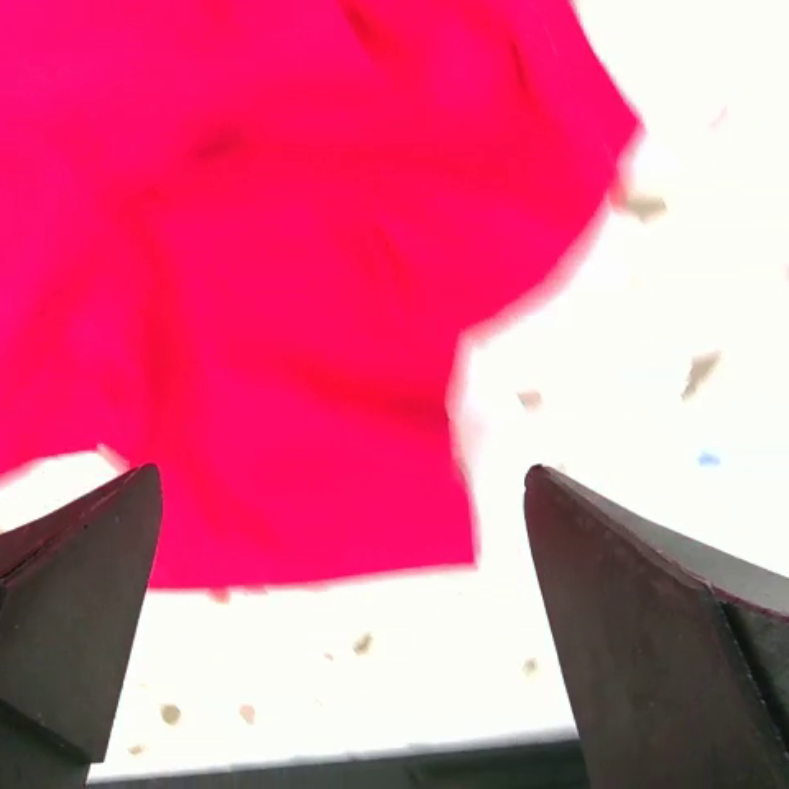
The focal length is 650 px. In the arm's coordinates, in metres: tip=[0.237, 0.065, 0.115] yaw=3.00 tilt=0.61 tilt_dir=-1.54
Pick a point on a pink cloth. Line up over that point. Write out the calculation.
Pink cloth: at (196, 237)
Where the gripper would land: (376, 377)
Error right in the image ≈ -0.067 m
Error up in the image ≈ 0.052 m
Image right, in the arm's axes = (cos(yaw), sin(yaw)) = (cos(3.00), sin(3.00)) = (-0.990, 0.141)
Image up, in the arm's axes = (-sin(yaw), cos(yaw)) = (-0.141, -0.990)
Move = error right · image right + error up · image up = -0.067 · (-0.990, 0.141) + 0.052 · (-0.141, -0.990) = (0.059, -0.061) m
New position = tip + move = (0.237, 0.065) + (0.059, -0.061) = (0.296, 0.004) m
Distance to move = √(0.059² + (-0.061)²) = 0.085 m
Lined up before the move (within 0.02 m)? 0.085 ≥ 0.02, so no
